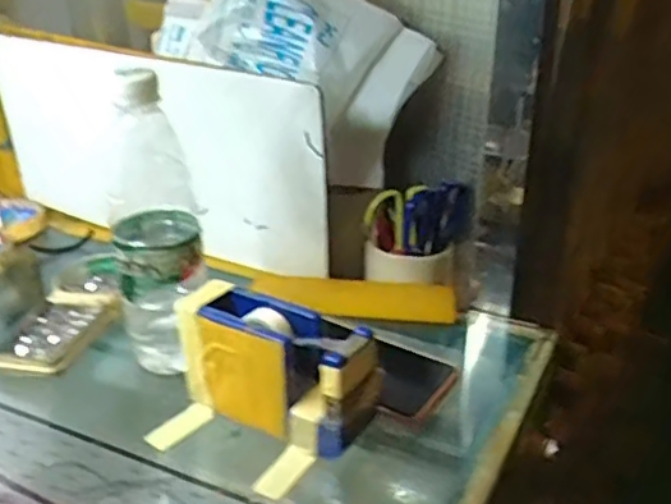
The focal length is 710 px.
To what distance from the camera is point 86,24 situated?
0.975 metres

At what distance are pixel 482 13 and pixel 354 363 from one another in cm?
33.7

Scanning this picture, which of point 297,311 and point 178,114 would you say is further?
point 178,114

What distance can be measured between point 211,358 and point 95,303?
190 mm

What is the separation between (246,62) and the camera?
669 millimetres

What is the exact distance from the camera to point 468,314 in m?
0.641

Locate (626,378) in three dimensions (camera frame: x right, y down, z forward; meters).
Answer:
(0.522, 0.225, 1.277)

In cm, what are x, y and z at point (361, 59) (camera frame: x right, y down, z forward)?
(2.3, -17.5, 64.8)

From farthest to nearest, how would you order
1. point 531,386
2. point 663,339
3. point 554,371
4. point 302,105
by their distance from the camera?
point 663,339 > point 554,371 > point 302,105 > point 531,386

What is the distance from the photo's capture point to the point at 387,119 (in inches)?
25.70

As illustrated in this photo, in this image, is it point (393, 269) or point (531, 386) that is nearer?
point (531, 386)

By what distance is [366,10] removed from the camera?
2.146 ft

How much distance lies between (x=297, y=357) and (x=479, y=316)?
23.7cm

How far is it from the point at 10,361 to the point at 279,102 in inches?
11.76

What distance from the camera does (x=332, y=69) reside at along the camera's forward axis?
64.2 cm

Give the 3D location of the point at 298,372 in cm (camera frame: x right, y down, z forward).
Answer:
(-2.4, 7.7, 45.7)

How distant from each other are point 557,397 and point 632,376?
233 millimetres

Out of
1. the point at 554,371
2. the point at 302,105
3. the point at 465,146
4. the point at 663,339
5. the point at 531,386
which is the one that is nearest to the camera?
the point at 531,386

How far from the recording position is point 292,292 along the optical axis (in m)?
0.694

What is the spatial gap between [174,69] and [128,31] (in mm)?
319

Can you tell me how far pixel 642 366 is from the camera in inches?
49.47

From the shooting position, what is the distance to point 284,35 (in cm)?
64.9

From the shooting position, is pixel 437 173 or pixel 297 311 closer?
pixel 297 311
